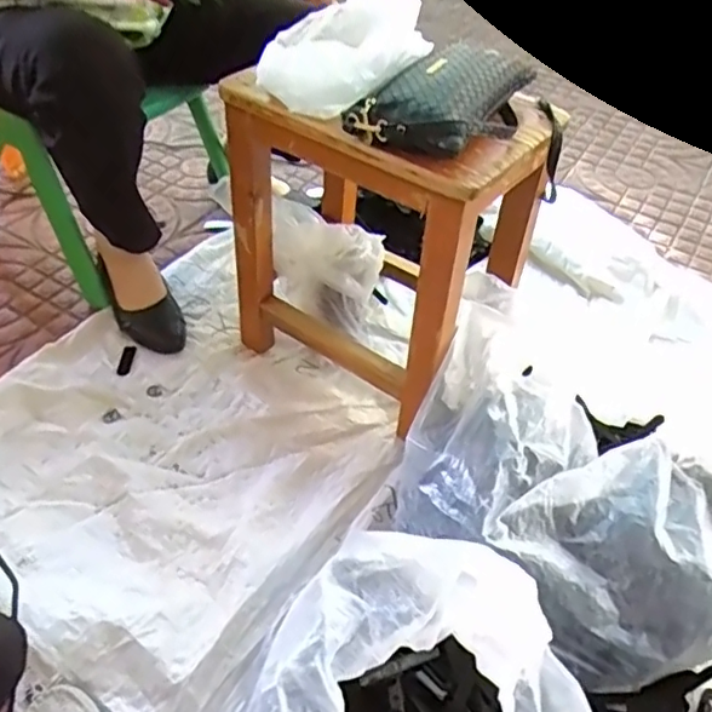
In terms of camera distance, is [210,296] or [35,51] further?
[210,296]

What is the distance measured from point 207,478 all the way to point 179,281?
0.368 m

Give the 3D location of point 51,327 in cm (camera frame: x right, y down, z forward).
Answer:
(-44.6, -4.2, 100.0)

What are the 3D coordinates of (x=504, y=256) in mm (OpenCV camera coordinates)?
(182, -123, 837)

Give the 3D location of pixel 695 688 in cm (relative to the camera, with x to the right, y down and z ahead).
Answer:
(33.6, 32.9, 67.5)

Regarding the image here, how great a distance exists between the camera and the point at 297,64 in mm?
641

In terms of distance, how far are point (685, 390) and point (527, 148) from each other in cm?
46.4

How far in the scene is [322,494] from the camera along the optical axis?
810 mm

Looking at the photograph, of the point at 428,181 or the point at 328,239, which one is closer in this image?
the point at 428,181

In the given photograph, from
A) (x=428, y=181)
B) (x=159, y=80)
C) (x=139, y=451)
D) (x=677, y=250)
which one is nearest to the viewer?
(x=428, y=181)

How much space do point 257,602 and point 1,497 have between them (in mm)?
320

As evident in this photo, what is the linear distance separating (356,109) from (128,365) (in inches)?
19.95

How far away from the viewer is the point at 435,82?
0.638 m

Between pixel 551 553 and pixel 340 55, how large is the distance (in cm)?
50.7

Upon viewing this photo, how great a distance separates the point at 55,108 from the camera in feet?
2.272

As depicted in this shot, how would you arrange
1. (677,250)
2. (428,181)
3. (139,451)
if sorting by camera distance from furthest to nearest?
(677,250) > (139,451) > (428,181)

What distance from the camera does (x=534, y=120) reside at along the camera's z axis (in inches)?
27.85

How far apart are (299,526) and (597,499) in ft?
1.060

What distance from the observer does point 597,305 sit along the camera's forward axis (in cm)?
107.0

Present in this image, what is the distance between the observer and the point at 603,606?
2.084 feet

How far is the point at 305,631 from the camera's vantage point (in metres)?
0.511

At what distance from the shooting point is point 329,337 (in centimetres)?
87.6

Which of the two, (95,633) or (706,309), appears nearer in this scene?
(95,633)
